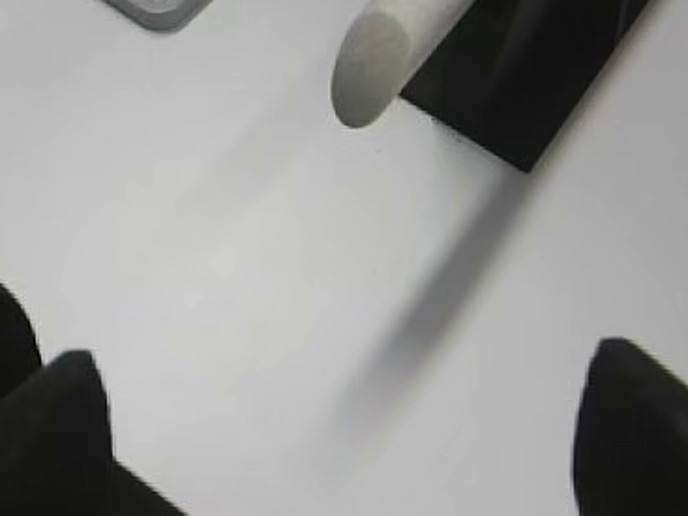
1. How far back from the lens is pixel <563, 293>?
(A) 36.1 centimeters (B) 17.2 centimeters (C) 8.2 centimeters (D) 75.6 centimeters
(A)
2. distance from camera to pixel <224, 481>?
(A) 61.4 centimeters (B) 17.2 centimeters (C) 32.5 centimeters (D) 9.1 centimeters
(C)
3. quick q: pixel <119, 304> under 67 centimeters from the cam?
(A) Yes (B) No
(A)
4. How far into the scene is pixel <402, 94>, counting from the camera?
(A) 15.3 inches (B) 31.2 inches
(A)
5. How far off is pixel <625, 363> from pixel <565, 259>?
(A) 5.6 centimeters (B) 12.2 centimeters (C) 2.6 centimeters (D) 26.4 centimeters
(D)
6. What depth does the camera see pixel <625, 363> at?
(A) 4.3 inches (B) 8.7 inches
(A)
